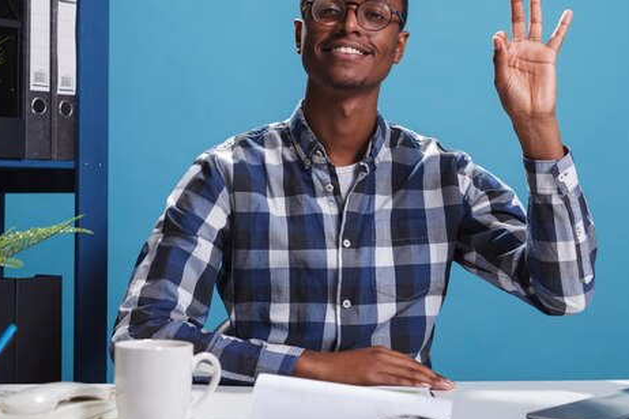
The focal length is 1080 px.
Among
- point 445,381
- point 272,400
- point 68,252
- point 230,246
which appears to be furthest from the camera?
point 68,252

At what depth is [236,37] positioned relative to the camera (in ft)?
10.2

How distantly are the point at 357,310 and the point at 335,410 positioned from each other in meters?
0.82

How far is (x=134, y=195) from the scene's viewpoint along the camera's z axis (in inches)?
119

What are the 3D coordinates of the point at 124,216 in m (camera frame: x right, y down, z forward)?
(-0.53, 0.02, 3.01)

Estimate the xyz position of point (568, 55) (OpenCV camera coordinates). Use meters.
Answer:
(0.79, -0.48, 3.37)

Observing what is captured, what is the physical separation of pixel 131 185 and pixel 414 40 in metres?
0.96

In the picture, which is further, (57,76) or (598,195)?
(598,195)

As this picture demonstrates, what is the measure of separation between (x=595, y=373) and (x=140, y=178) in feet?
5.01

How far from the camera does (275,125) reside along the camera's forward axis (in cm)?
207

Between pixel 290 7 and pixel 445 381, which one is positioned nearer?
pixel 445 381

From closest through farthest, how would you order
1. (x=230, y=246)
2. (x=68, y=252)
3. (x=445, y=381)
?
1. (x=445, y=381)
2. (x=230, y=246)
3. (x=68, y=252)

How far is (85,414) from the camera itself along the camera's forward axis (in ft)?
3.69

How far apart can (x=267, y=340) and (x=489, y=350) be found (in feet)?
4.87

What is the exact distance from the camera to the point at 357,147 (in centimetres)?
204

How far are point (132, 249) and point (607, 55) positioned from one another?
5.24ft

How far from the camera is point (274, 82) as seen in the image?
3.15 m

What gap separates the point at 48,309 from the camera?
6.92ft

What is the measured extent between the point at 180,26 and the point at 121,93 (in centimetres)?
25

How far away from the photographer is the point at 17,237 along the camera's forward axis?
1457 millimetres

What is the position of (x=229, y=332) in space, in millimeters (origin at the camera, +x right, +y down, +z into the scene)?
(-153, 221, 1951)

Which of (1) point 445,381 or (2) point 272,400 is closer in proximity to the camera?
(2) point 272,400

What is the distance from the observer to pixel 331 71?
199 centimetres
